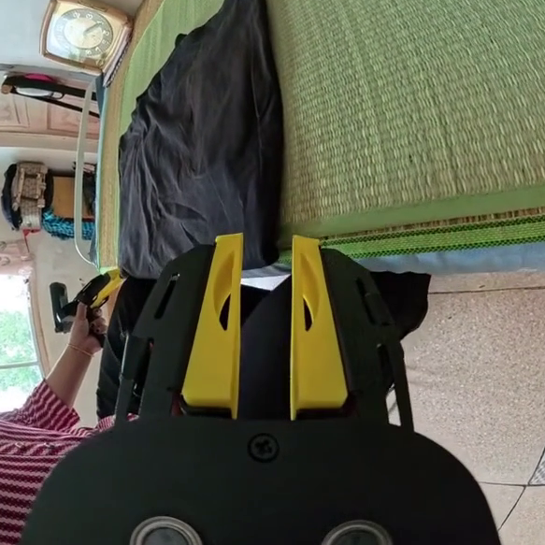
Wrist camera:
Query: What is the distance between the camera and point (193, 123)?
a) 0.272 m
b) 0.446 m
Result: b
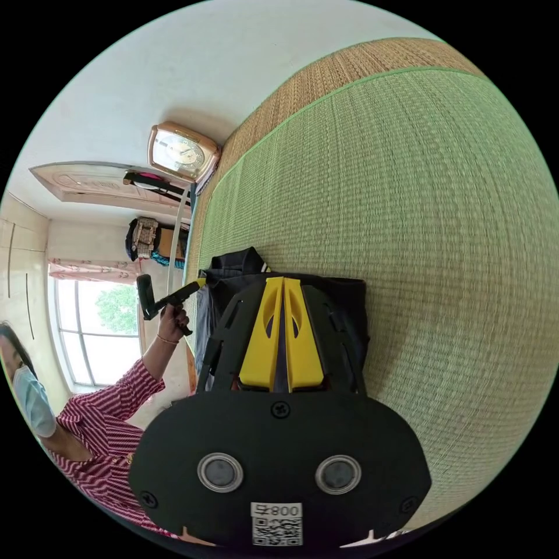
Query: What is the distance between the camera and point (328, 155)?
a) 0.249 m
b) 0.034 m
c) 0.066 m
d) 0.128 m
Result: a
